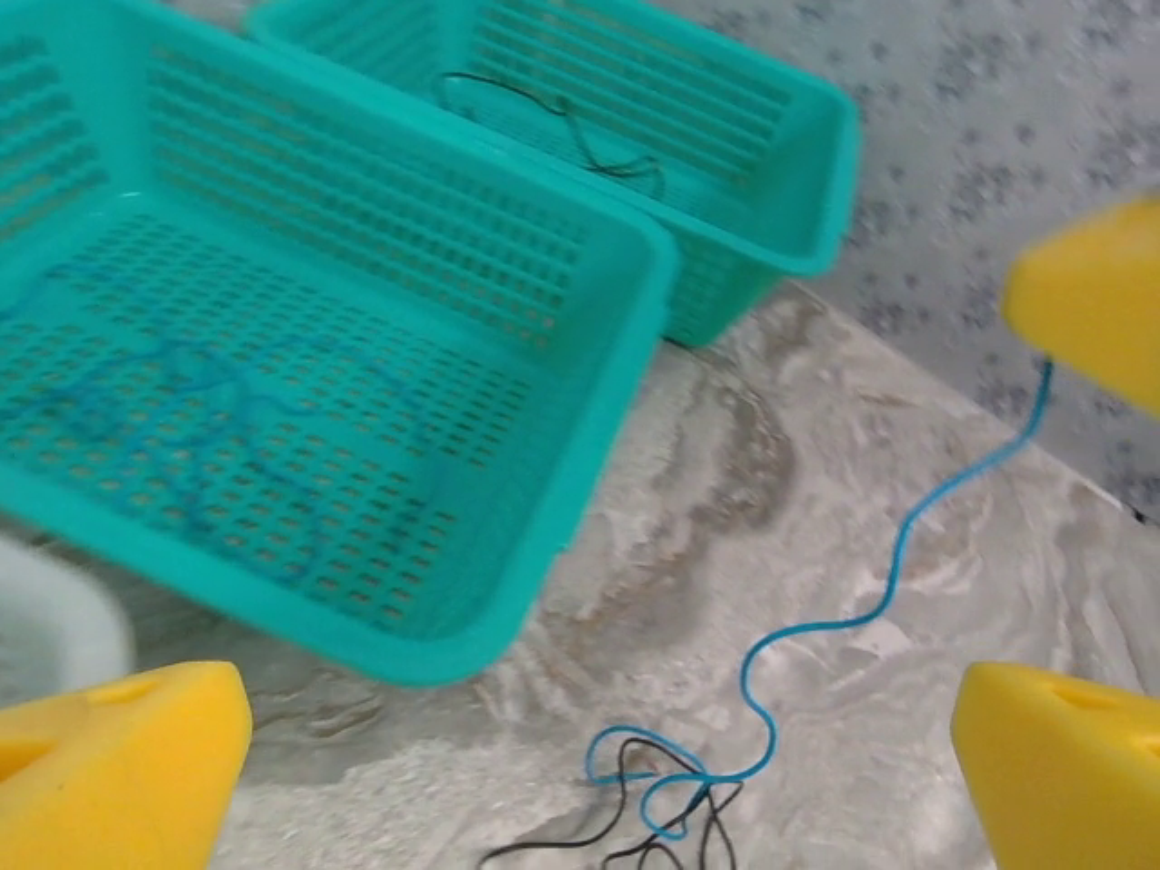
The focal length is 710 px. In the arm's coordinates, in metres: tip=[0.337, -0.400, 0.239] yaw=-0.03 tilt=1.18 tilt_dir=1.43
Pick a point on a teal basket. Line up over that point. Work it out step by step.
Teal basket: pixel (328, 345)
Spot straight below the gripper: below the image
Gap right in the image: about -0.101 m
Gap up in the image: about 0.257 m
Image right, in the arm's axes = (cos(yaw), sin(yaw)) = (cos(-0.03), sin(-0.03)) = (1.000, -0.030)
Image up, in the arm's axes = (-sin(yaw), cos(yaw)) = (0.030, 1.000)
Move = gap right * image right + gap up * image up = -0.101 * (1.000, -0.030) + 0.257 * (0.030, 1.000) = (-0.093, 0.260) m
Target = tip + move = (0.337, -0.400) + (-0.093, 0.260) = (0.244, -0.140) m
Length of the move = sqrt((-0.093)^2 + 0.260^2) = 0.276 m
Already lined up (within 0.02 m)? 0.276 >= 0.02, so no
